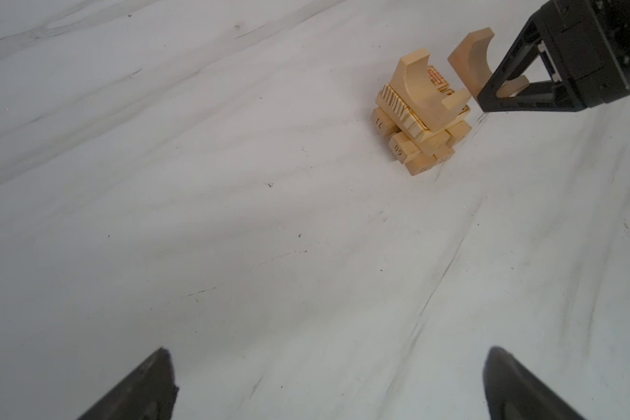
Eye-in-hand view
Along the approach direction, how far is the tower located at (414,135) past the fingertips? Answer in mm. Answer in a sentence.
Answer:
The axial distance from the jaws to the tower located at (414,135) is 212 mm.
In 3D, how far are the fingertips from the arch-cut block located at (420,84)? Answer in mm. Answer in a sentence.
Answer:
The gap from the gripper tips to the arch-cut block located at (420,84) is around 242 mm.
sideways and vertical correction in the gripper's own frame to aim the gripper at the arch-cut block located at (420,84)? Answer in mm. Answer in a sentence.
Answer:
It's 82 mm right and 37 mm up in the gripper's frame.
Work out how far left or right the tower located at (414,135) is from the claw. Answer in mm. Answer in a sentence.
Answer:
In the left-right direction, the tower located at (414,135) is displaced from the claw by 78 mm right.
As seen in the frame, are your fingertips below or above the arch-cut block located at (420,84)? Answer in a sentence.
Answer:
The fingertips appear below the arch-cut block located at (420,84) in the frame.
